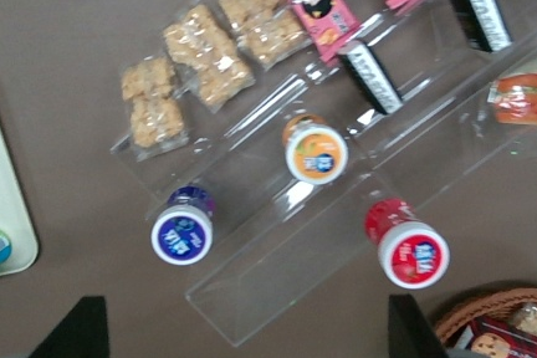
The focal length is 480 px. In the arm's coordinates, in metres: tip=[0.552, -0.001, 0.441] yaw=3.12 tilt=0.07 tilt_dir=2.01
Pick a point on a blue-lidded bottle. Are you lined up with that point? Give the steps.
Blue-lidded bottle: at (184, 228)
Going straight down, the gripper lands at: (264, 109)
Error right in the picture ~ -0.075 m
Error up in the picture ~ -0.085 m
Picture right, in the arm's axes = (cos(yaw), sin(yaw)) = (cos(3.12), sin(3.12)) = (-1.000, 0.022)
Picture up, in the arm's axes = (-sin(yaw), cos(yaw)) = (-0.022, -1.000)
Move = error right * picture right + error up * picture up = -0.075 * (-1.000, 0.022) + (-0.085) * (-0.022, -1.000) = (0.077, 0.083) m
New position = tip + move = (0.552, -0.001) + (0.077, 0.083) = (0.629, 0.082) m
Length of the move = sqrt(0.077**2 + 0.083**2) = 0.113 m
Lined up (within 0.02 m)? 0.113 >= 0.02, so no
